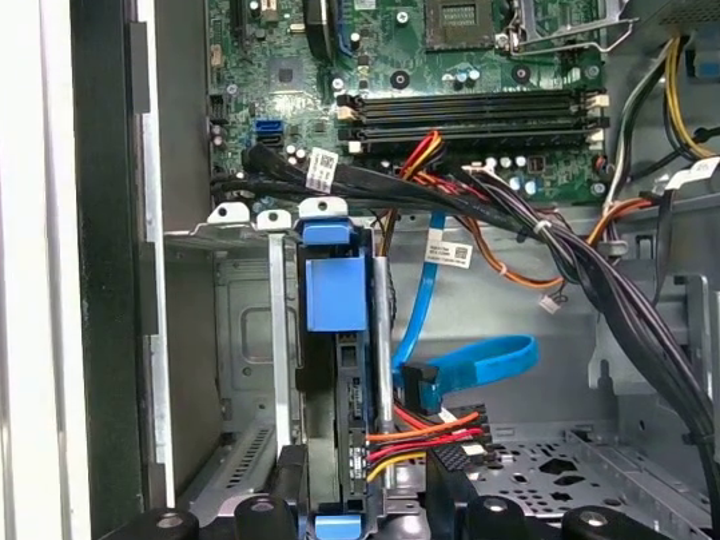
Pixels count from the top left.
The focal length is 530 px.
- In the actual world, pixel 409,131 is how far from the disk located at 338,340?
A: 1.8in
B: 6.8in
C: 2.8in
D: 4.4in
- B
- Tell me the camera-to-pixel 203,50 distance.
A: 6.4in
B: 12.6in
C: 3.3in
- B
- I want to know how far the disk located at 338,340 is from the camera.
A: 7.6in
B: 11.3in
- A
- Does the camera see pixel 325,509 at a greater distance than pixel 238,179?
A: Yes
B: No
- B
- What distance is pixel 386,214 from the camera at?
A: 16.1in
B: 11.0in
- B
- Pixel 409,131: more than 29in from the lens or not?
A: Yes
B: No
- B
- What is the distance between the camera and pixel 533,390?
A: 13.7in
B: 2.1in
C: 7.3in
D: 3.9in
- A
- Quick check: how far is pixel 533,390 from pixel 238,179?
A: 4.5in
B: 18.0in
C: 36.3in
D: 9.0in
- D
